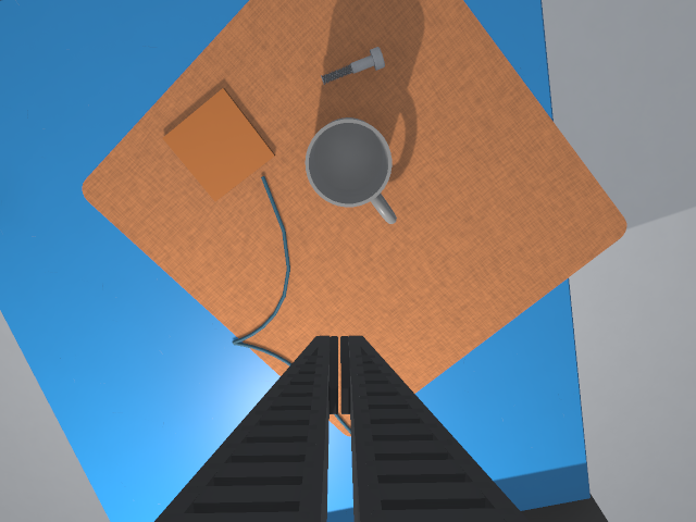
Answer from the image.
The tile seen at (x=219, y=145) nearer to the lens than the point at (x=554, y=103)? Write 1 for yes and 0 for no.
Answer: 1
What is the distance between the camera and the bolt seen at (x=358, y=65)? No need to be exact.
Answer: 0.43 metres, roughly.
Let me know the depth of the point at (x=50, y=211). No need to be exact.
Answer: Roughly 0.49 metres.
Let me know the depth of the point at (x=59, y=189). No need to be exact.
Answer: Close to 0.48 metres.
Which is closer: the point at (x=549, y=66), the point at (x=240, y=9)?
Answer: Looks like the point at (x=240, y=9).
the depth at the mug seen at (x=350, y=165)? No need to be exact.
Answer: 0.47 metres, roughly.
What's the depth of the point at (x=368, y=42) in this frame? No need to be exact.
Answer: Somewhere near 0.44 metres.
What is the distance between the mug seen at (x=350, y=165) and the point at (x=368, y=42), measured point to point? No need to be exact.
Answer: About 0.12 metres.
